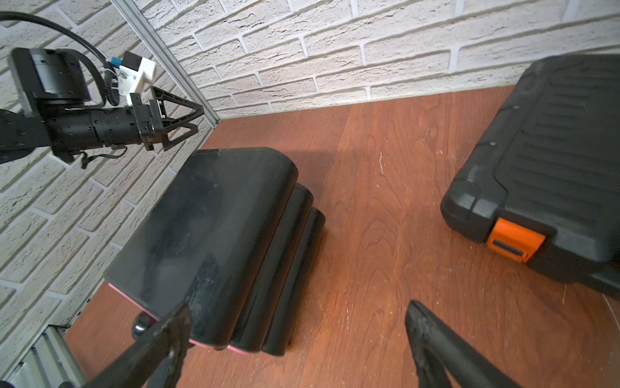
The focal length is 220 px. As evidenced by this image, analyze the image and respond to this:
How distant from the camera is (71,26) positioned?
0.525 meters

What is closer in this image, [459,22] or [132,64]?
[132,64]

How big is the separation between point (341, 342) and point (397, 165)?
28.2cm

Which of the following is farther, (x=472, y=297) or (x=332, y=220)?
(x=332, y=220)

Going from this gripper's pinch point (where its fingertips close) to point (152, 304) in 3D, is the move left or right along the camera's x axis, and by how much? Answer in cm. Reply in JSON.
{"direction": "left", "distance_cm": 13.4}

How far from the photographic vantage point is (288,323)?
28.2 centimetres

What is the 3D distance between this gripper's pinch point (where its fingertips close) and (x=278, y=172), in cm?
17.8

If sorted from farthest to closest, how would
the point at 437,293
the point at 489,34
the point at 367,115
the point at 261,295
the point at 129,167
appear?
1. the point at 129,167
2. the point at 367,115
3. the point at 489,34
4. the point at 437,293
5. the point at 261,295

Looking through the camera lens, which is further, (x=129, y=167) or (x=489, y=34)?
(x=129, y=167)

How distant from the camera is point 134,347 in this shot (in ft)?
0.222

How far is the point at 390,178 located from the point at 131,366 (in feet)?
1.286

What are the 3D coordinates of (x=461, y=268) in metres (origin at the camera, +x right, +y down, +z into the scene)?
(0.204, 0.091, 0.272)

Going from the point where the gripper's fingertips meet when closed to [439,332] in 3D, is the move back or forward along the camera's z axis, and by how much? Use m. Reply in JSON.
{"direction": "back", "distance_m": 0.017}

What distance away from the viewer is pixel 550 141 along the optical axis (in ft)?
0.788

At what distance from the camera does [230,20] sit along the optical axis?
0.509 metres

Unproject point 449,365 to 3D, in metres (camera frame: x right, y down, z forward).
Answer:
(0.051, 0.055, 0.073)

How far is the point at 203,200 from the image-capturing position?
0.256m

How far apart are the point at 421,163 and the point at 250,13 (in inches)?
18.28

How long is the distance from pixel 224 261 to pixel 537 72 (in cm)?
45.6

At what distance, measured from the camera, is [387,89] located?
498 millimetres

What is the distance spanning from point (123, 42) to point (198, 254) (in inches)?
28.29

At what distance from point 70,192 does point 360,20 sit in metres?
0.767

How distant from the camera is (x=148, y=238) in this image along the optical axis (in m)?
0.253

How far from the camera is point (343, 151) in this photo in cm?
47.0

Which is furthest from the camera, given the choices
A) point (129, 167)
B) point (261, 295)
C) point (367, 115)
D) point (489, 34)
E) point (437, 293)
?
point (129, 167)

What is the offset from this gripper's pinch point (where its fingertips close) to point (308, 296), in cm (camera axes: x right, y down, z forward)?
(1.4, 9.8, 23.2)

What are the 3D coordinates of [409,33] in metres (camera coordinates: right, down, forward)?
(0.207, -0.273, 0.406)
